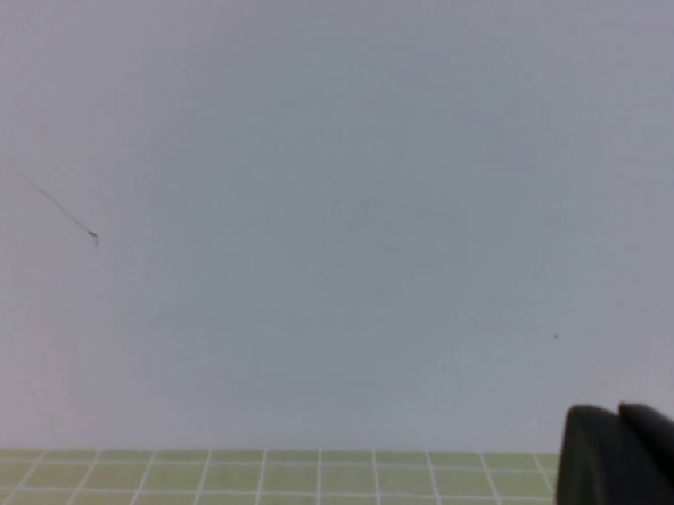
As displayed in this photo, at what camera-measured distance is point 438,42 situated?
45.2 cm

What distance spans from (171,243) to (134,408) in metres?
0.139

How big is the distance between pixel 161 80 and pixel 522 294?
0.297 meters

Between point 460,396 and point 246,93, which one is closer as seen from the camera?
point 246,93

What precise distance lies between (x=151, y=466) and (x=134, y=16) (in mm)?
322

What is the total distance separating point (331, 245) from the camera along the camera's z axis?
0.492m

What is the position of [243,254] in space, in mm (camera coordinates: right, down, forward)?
(-68, 1, 493)

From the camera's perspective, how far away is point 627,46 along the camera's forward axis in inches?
18.07

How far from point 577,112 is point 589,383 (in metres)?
0.212

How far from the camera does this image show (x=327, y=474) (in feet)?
1.705

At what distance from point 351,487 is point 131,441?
6.95 inches

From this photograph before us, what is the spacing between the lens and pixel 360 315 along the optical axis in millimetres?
511

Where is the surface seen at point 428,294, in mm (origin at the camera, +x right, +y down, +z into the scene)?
(68, 31, 507)

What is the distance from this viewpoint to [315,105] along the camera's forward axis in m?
0.462

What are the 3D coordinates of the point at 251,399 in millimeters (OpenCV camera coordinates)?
(-67, 115, 532)

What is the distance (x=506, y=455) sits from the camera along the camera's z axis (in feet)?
1.834

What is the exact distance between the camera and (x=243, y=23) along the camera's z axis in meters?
0.445

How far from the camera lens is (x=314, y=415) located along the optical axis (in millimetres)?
538

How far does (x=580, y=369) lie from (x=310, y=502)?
230 mm
